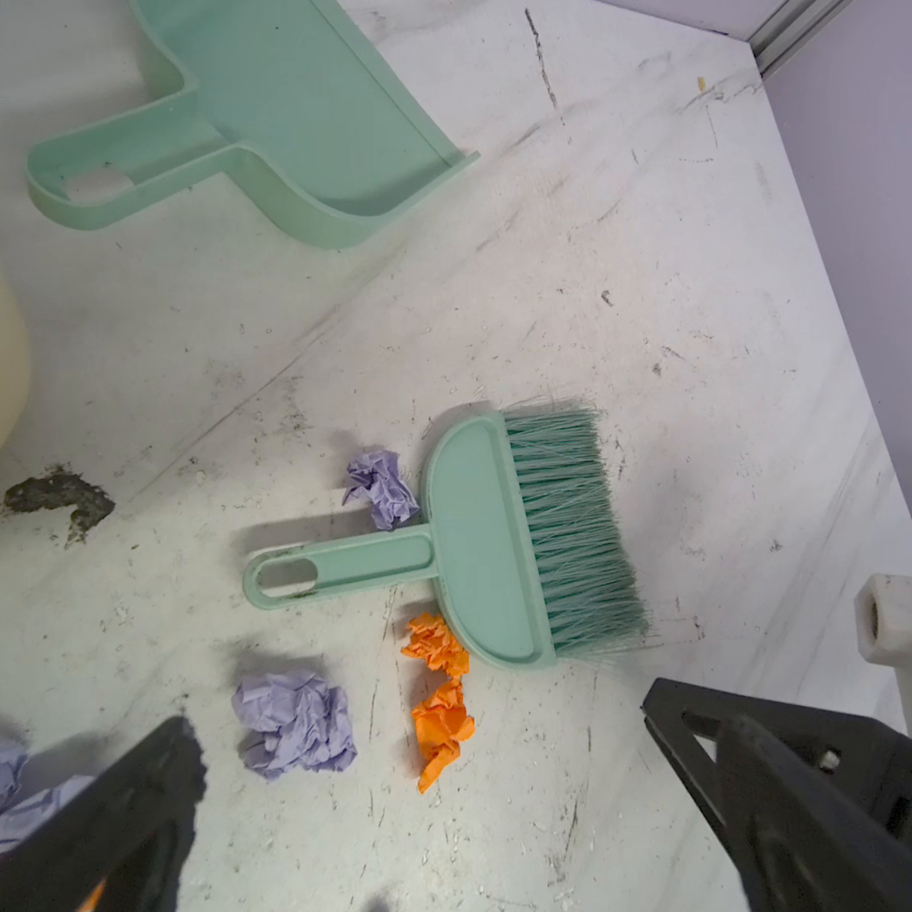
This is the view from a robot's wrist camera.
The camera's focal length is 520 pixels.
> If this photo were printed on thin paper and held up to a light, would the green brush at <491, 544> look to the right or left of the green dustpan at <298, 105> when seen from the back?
Left.
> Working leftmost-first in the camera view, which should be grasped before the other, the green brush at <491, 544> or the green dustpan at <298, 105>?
The green dustpan.
